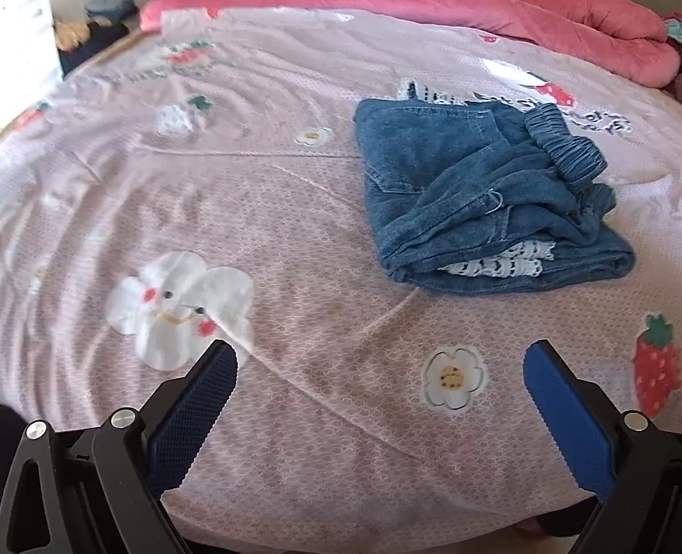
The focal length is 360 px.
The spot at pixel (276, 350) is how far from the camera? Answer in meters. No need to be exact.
0.17

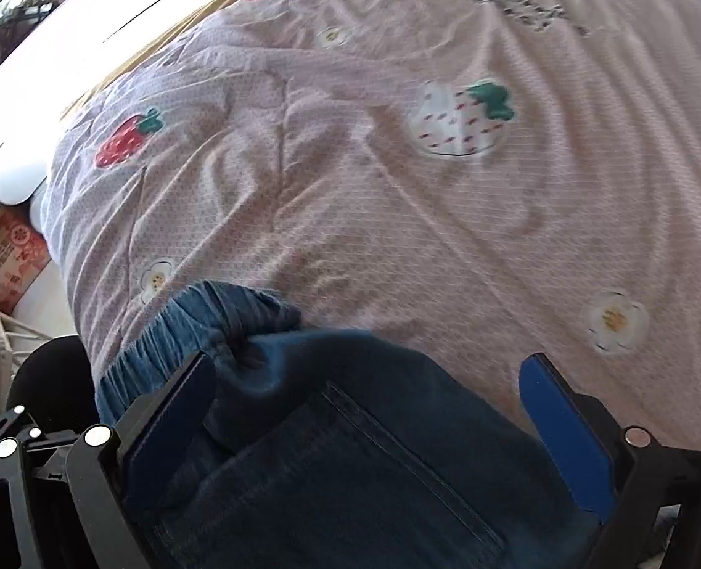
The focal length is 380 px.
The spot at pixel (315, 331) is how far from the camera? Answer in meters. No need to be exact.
0.13

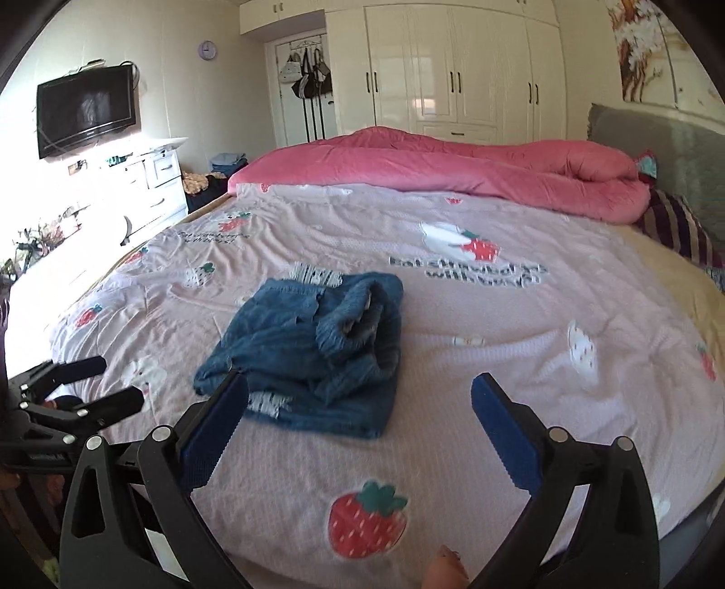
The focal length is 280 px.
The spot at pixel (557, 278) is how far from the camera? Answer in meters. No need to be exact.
0.34

